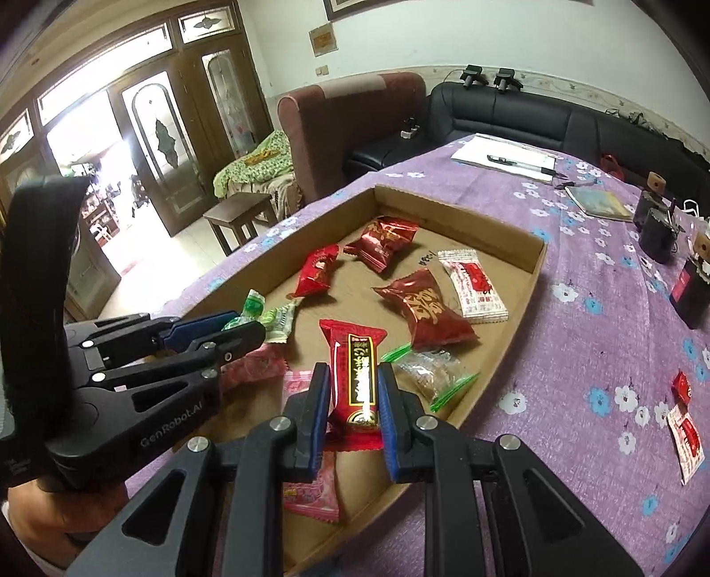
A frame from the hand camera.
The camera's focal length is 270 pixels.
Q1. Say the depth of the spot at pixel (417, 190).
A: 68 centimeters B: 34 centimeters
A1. B

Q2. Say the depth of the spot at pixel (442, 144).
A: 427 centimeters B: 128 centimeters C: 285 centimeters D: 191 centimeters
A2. B

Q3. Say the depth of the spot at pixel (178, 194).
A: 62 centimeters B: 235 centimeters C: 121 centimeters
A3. B

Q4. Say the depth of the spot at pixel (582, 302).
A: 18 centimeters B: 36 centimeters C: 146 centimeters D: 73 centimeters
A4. A

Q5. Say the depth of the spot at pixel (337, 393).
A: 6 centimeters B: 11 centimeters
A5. B

